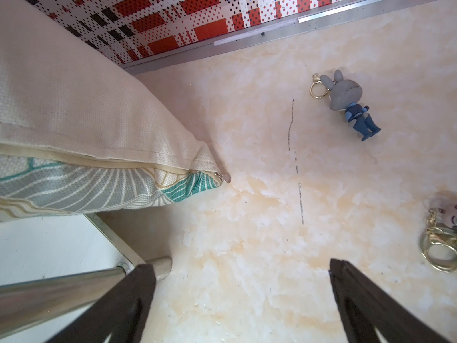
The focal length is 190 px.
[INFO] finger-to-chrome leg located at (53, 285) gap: 15.7 cm
